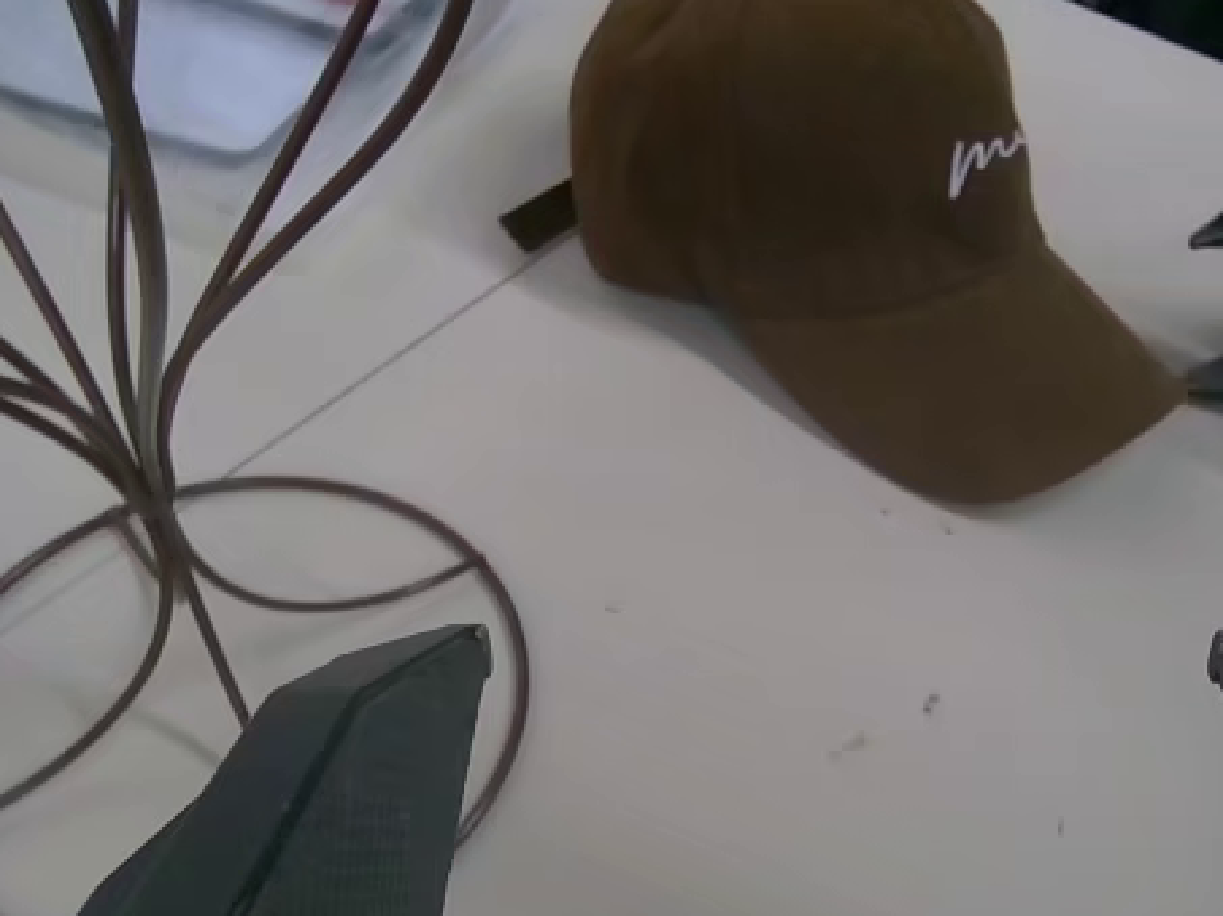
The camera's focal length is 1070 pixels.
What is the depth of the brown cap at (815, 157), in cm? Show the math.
Physical span ≈ 24.8 cm
Endpoints: (609, 11), (1170, 409)
Span in pixels = sqrt((1170 - 609)^2 + (409 - 11)^2) = 688 px
Distance = focal length * physical span / span in pixels = 1070 * 24.8 / 688 = 38.6 cm
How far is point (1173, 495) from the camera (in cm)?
38.6
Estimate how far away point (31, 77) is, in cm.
42.9
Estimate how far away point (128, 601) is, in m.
0.293
